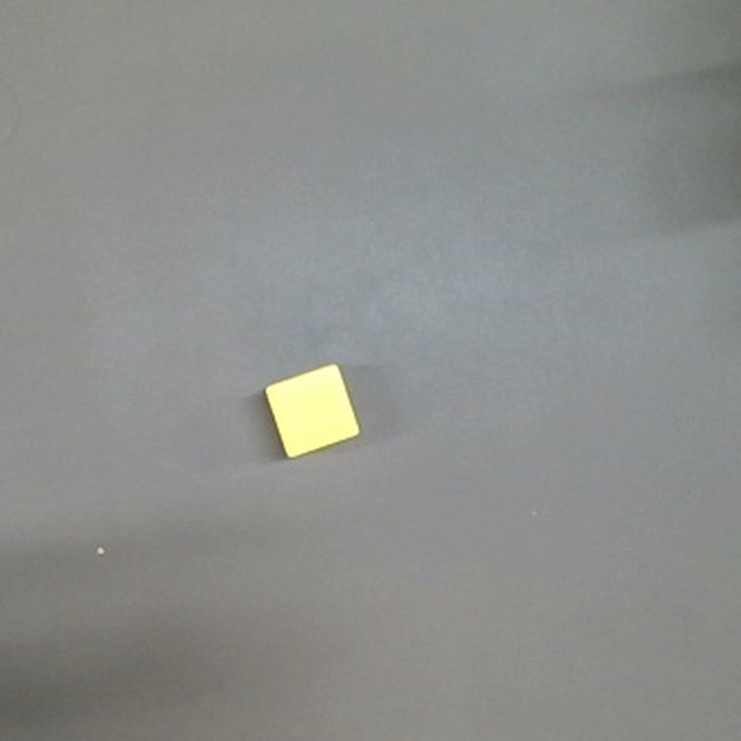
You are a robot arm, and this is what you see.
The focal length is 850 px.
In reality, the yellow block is 4.8 centimetres wide.
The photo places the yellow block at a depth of 55.6 centimetres.
